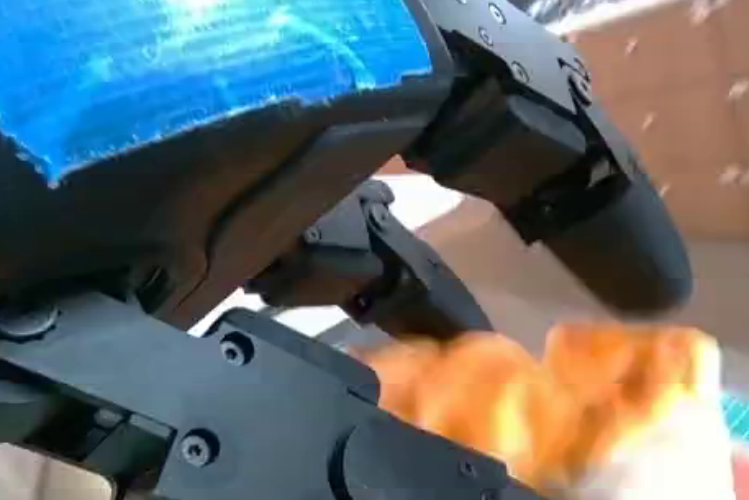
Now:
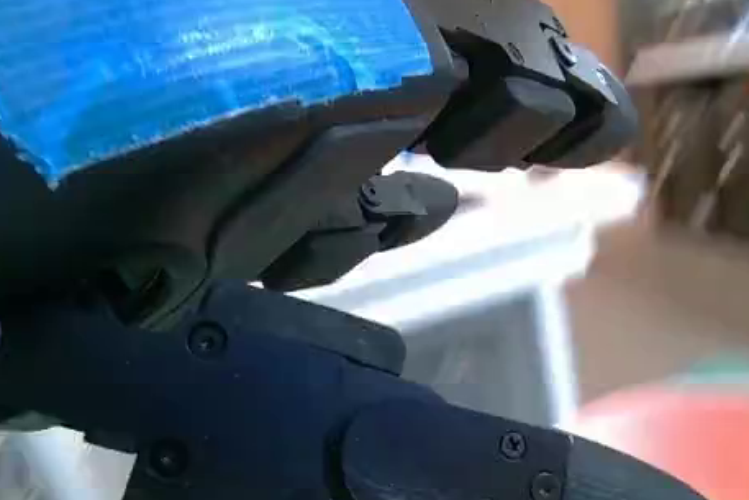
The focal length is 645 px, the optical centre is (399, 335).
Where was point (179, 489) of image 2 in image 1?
on the gripper
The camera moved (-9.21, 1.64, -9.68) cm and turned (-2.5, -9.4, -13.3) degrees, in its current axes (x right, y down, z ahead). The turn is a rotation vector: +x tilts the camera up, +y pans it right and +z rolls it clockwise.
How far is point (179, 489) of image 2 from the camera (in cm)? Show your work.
In image 1: it moves with the camera, so can't triangulate
Depth by eye ≈ 7.4 cm
